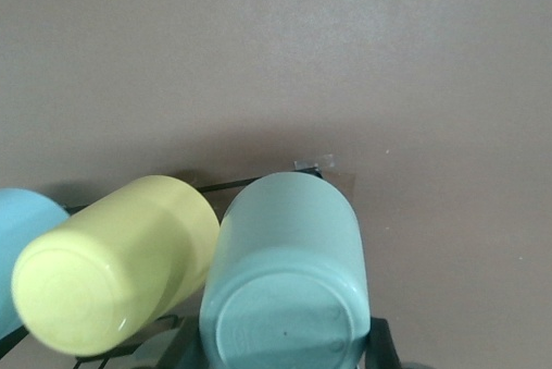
Give me the longest visible dimension of the yellow cup near column 114, row 261.
approx. 9.8cm
Quick check: width of the yellow cup near column 114, row 261?
approx. 5.8cm
How much distance separates the camera from the mint cup near column 288, row 288?
approx. 13.3cm
What's the distance to the yellow cup near column 114, row 261 from the camera position?
approx. 16.2cm
what is distance between the mint cup near column 288, row 288 and the yellow cup near column 114, row 261
approx. 7.6cm
